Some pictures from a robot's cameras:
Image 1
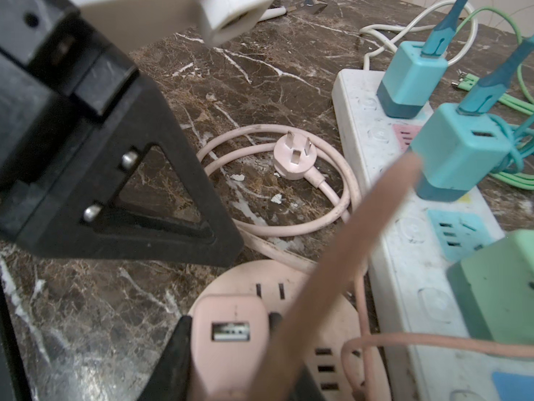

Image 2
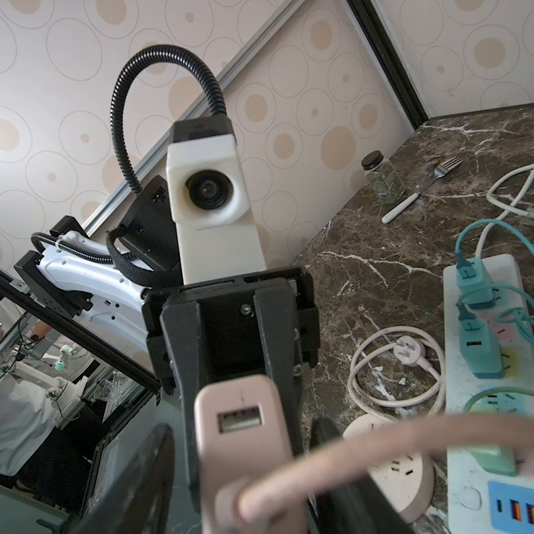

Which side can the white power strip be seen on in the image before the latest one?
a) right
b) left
a) right
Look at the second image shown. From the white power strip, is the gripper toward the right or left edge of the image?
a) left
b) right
a) left
